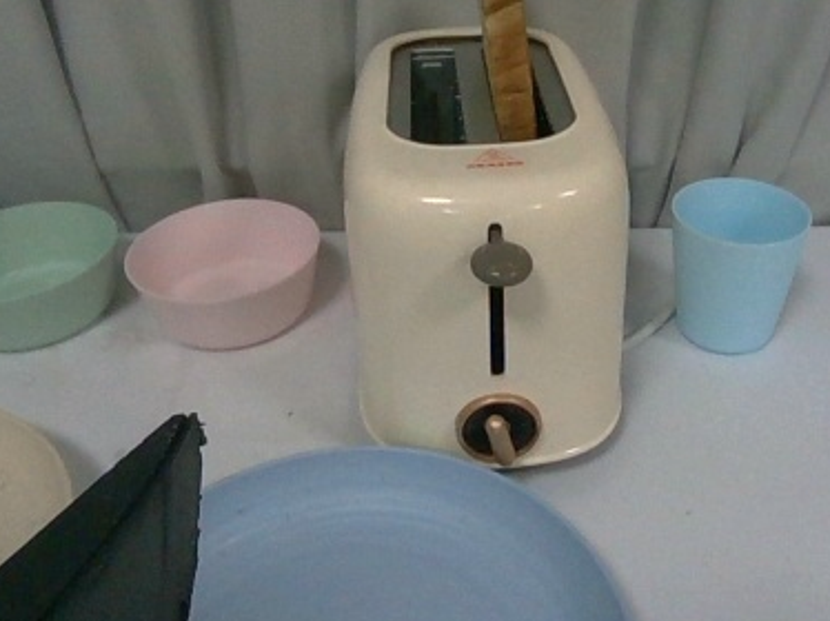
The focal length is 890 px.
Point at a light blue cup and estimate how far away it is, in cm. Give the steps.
Pixel: (744, 289)
Opposite edges: (742, 178), (742, 353)
Apparent size = 353 − 178 = 175 px
True size ≈ 10.3 cm
Distance from the camera = focal length × true size ÷ apparent size = 890 × 10.3 ÷ 175 = 52.4 cm
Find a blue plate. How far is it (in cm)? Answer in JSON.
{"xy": [389, 593], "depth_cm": 37.5}
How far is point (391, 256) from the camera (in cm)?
37.3
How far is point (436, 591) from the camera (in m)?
0.375
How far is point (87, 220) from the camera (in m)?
0.585
